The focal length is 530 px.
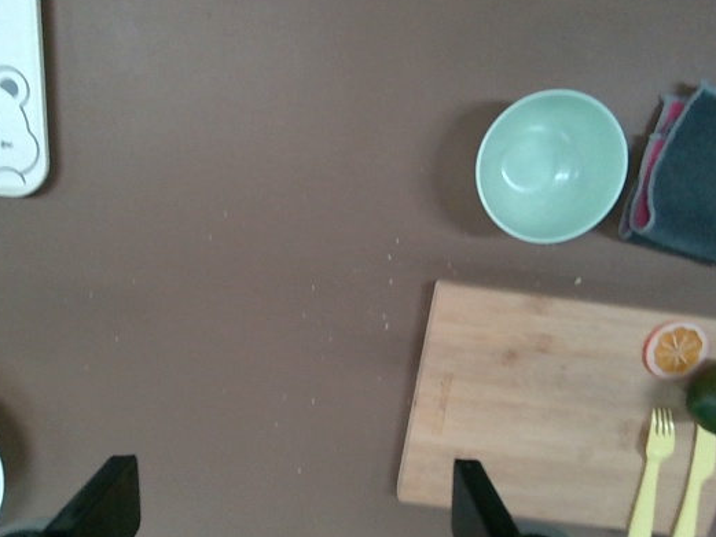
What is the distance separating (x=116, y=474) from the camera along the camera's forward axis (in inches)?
5.21

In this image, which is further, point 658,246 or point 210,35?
point 658,246

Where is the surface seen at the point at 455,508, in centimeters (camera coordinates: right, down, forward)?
(2.6, 6.6, 14.4)

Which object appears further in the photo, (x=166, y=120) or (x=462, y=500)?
(x=166, y=120)

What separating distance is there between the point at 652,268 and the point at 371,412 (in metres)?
0.299

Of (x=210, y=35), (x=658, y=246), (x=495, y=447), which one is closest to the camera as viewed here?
(x=210, y=35)

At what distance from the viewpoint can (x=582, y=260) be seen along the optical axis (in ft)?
1.638

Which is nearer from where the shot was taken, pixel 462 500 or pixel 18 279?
pixel 462 500

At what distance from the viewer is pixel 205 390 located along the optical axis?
0.529 meters

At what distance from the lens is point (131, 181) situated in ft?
1.574

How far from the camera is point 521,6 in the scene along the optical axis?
0.448m

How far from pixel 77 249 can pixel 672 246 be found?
538 mm

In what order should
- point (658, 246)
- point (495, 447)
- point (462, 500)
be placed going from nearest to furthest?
1. point (462, 500)
2. point (658, 246)
3. point (495, 447)

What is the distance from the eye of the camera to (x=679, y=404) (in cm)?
52.0

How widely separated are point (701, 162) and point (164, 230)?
476mm

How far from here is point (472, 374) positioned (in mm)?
511

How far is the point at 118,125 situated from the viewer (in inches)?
18.43

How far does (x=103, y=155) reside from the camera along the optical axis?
0.474m

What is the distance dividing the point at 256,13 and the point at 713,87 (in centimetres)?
39.3

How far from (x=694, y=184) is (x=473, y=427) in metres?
0.293

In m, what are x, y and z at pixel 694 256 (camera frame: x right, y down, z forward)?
(0.299, -0.011, 0.482)

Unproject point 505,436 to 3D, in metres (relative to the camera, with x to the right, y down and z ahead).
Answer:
(0.145, 0.166, 0.527)

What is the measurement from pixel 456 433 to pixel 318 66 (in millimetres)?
368
